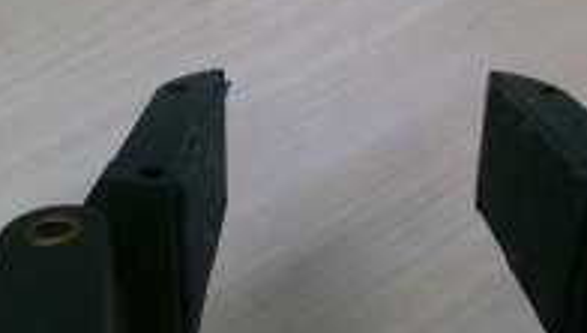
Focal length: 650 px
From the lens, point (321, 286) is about 5.2 inches away.
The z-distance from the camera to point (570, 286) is 3.1 inches.
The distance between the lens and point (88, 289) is 2.5 inches.
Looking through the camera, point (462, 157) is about 5.8 inches away.
